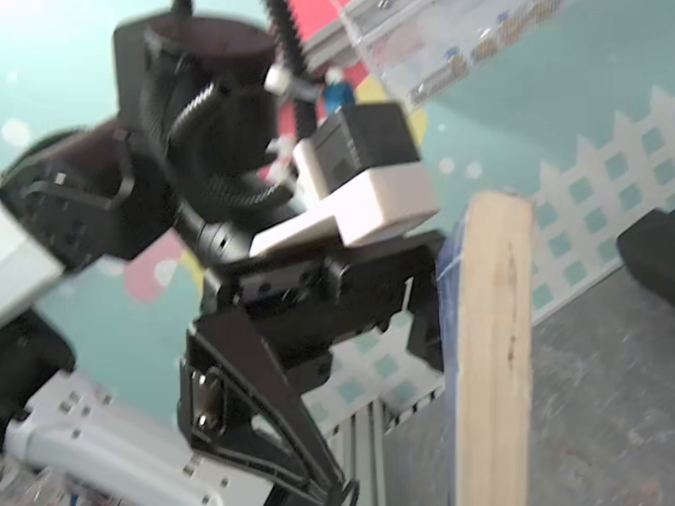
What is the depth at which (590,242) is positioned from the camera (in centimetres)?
76.9

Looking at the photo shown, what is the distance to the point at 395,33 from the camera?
22.54 inches

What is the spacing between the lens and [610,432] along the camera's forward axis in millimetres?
505

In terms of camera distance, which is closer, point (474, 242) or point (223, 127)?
point (474, 242)

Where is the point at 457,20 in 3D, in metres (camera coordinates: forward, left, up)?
(0.566, -0.123, 0.217)

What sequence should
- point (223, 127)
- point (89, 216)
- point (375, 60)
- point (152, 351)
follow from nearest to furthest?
point (223, 127)
point (89, 216)
point (375, 60)
point (152, 351)

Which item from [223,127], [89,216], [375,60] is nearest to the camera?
[223,127]

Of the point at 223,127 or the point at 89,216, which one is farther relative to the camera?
the point at 89,216

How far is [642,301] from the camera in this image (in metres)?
0.61

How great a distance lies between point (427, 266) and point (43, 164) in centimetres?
19.0

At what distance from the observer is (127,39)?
308 mm

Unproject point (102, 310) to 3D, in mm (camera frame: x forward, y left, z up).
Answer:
(821, 275, -68)

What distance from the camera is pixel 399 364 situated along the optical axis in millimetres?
829

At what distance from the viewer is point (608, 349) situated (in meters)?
0.59

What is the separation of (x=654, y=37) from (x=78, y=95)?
2.273 feet

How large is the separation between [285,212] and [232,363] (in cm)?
7.6

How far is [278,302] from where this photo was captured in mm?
270

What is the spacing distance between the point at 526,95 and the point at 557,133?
0.07 metres

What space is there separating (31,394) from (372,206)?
33.0 centimetres

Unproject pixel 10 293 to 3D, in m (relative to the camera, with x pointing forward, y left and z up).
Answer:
(0.369, 0.167, -0.021)

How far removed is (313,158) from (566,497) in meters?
0.41

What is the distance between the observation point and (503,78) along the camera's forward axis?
70.4cm

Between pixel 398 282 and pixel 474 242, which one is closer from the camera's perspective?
pixel 474 242
